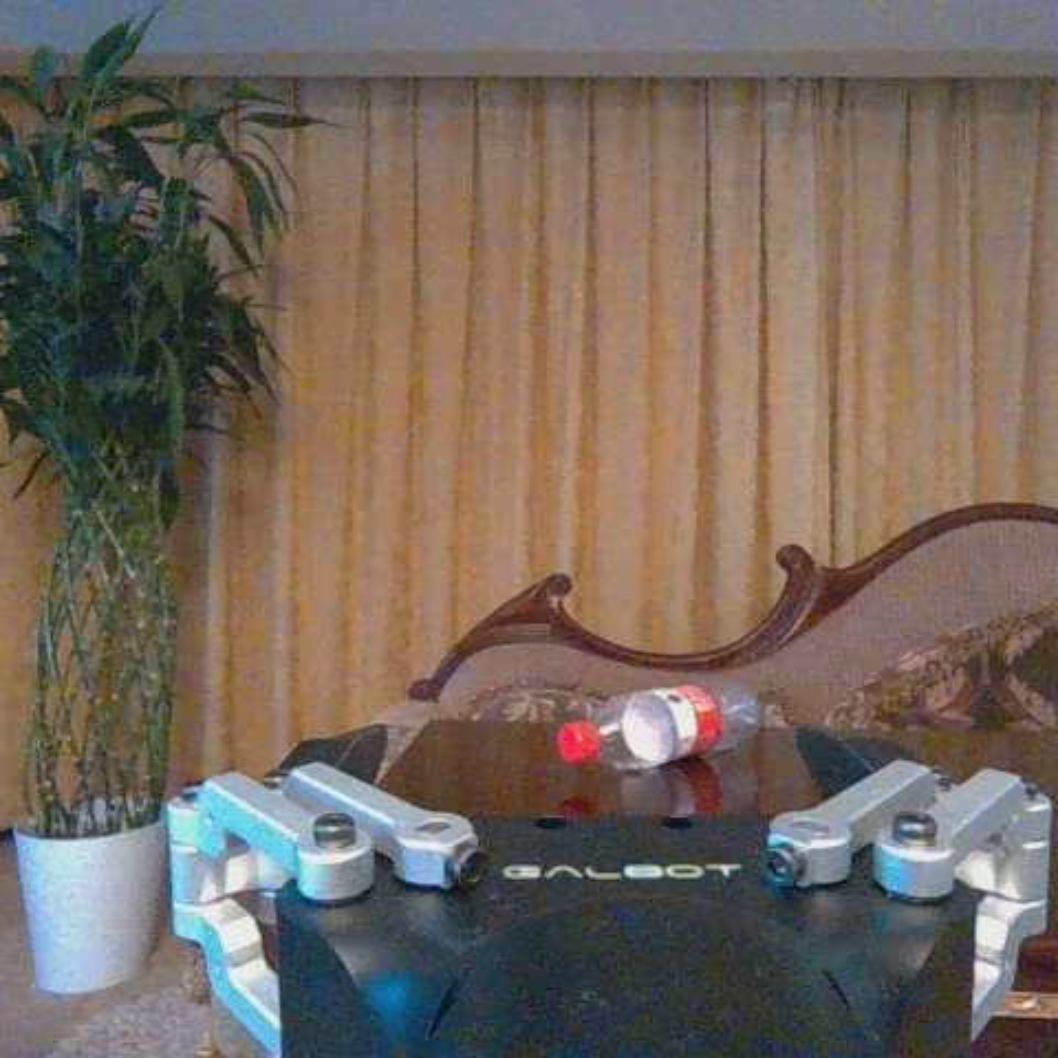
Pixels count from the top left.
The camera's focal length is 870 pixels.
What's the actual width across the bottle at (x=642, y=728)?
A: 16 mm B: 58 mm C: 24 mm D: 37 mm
B: 58 mm
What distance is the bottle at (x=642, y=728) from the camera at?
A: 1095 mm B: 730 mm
B: 730 mm
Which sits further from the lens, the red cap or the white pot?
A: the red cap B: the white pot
B: the white pot
